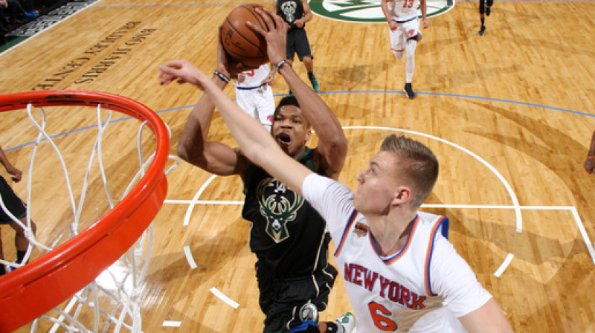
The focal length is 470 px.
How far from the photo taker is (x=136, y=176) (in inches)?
122

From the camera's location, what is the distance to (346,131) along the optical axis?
6727 millimetres

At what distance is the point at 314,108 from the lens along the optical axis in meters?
2.56

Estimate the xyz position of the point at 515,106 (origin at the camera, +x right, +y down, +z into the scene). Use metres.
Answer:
(3.32, -0.91, 7.22)

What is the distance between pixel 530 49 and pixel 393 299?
8654mm

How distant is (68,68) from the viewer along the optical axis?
944 centimetres

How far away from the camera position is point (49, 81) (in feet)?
29.1

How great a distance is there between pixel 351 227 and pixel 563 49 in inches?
347

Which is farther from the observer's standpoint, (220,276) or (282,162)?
(220,276)

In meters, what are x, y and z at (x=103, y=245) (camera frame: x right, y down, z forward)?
(-0.82, 0.34, 2.01)

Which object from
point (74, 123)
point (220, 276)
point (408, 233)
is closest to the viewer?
point (408, 233)

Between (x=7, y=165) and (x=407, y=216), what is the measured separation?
4191 millimetres

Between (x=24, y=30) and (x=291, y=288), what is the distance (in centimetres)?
1158

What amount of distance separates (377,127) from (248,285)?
3.34 meters

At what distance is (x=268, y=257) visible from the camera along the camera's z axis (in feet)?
10.1

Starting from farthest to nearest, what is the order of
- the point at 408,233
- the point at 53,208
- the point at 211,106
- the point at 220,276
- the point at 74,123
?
the point at 74,123 > the point at 53,208 > the point at 220,276 > the point at 211,106 > the point at 408,233

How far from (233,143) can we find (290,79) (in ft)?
13.8

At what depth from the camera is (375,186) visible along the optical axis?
1965 mm

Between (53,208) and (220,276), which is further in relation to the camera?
(53,208)

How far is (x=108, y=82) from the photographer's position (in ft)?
28.5

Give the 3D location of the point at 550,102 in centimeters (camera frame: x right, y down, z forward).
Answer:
(391, -98, 730)

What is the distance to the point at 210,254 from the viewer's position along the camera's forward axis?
191 inches

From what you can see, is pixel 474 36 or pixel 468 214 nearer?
pixel 468 214
